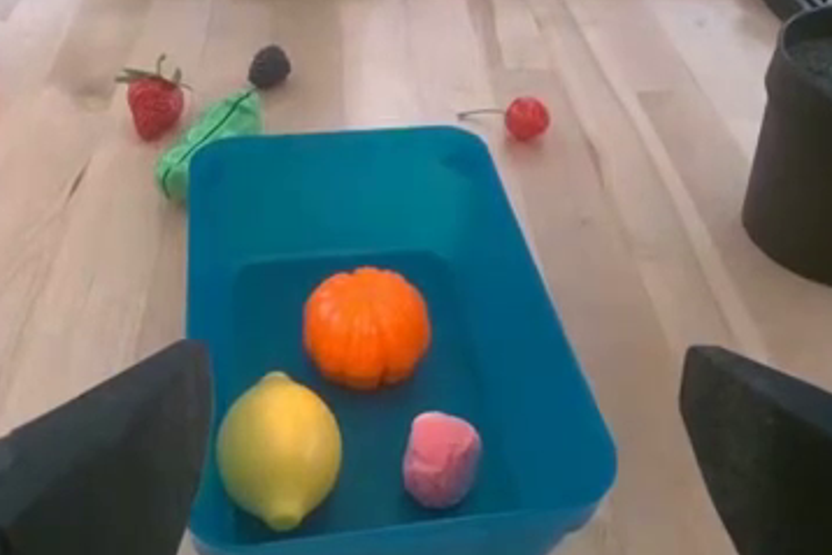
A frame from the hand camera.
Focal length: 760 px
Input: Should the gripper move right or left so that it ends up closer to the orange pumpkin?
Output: left
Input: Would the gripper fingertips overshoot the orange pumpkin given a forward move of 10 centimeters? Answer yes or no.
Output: no
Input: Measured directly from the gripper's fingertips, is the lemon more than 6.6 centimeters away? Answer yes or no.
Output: yes
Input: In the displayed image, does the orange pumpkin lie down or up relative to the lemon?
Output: up
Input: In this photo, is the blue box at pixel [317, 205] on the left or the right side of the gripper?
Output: left
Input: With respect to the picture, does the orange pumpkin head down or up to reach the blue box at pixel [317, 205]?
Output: up
